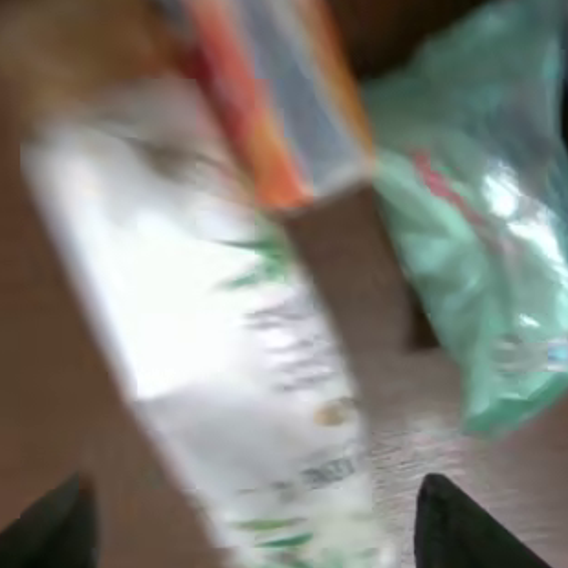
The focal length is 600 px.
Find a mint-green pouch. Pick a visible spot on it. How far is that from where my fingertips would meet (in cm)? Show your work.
Where the fingertips would meet: pixel (248, 508), depth ≈ 9.5 cm
Mint-green pouch: pixel (502, 275), depth ≈ 17.4 cm
Forward = object depth − fingertip depth = 17.4 − 9.5 = 7.9 cm
Right of the fingertips ≈ 7.4 cm
Down from the fingertips ≈ -3.9 cm
Distance = √(forward² + right² + down²) = √(7.9² + 7.4² + (-3.9)²) = 11.5 cm
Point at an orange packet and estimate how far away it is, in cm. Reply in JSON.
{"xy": [283, 88], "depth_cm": 13.9}
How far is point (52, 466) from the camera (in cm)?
20.9
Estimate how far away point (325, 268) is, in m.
0.202
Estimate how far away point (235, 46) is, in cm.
13.3
